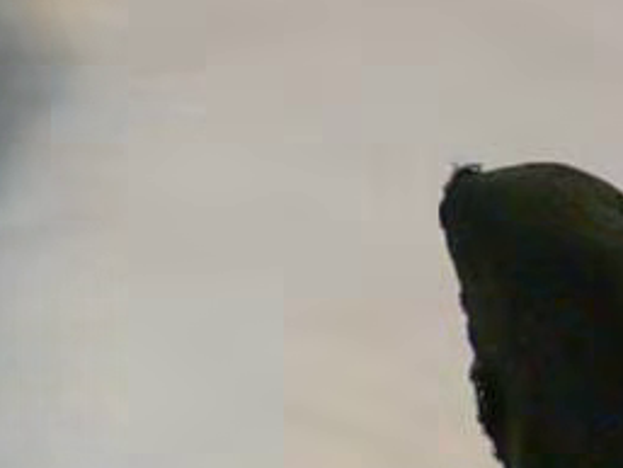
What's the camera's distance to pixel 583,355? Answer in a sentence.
The distance from the camera to pixel 583,355 is 8.0 cm.
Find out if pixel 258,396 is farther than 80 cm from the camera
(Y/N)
N.
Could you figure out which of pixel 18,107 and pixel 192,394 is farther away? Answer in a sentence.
Of the pair pixel 18,107 and pixel 192,394, the one farther out is pixel 18,107.
